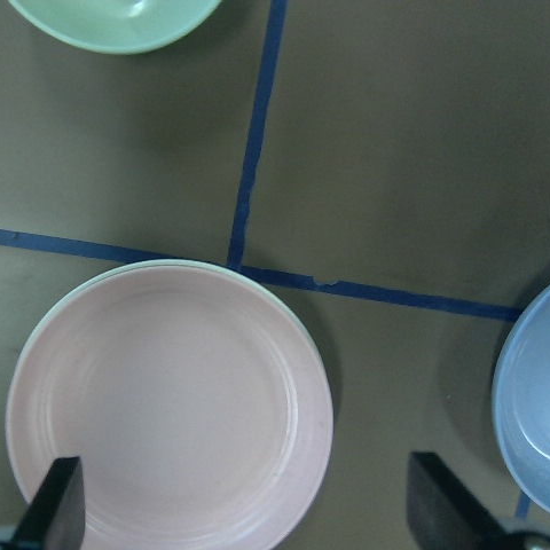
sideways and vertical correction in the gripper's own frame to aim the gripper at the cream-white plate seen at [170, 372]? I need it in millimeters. left 34 millimeters and down 28 millimeters
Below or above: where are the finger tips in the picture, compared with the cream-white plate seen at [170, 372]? below
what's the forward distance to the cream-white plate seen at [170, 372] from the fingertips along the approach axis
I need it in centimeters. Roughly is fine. 19 centimeters
